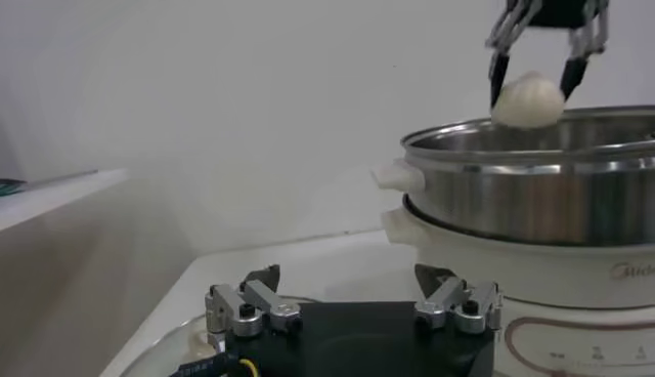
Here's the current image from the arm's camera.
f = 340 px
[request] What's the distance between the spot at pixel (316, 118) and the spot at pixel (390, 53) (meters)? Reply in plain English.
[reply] The spot at pixel (390, 53) lies at a distance from the spot at pixel (316, 118) of about 0.184 m.
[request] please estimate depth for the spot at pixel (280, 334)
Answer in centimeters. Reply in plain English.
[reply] The depth of the spot at pixel (280, 334) is 15.4 cm.
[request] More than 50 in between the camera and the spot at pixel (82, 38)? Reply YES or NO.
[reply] NO
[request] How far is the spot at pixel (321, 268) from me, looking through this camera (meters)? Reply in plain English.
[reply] The spot at pixel (321, 268) has a depth from the camera of 0.588 m.
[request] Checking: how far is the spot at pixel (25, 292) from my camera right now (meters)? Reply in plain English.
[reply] The distance from the camera to the spot at pixel (25, 292) is 0.722 m.
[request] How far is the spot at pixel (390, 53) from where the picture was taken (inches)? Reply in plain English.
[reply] The distance between the lens and the spot at pixel (390, 53) is 24.9 in.
